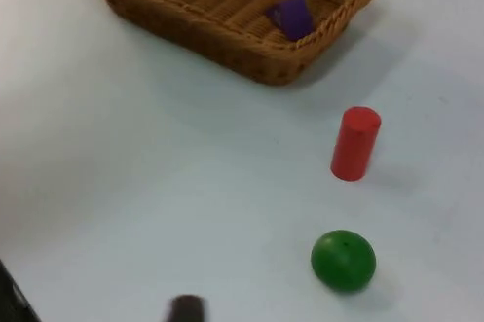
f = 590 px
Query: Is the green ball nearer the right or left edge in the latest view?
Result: right
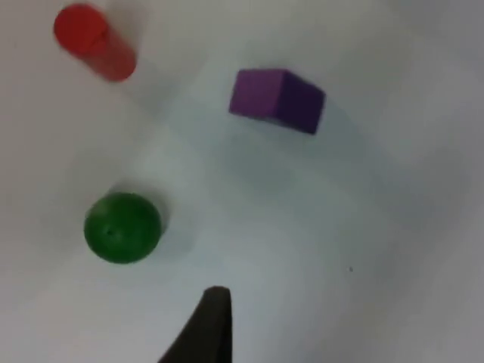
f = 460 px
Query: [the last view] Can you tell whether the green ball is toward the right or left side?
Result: left
